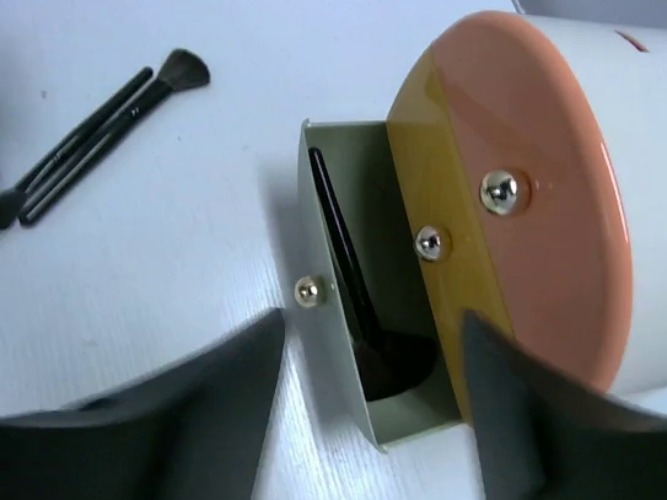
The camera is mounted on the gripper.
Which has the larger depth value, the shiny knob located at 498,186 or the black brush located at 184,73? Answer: My answer is the black brush.
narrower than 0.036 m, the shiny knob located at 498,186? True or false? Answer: True
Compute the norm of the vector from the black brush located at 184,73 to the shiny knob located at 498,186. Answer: Straight line: 314 mm.
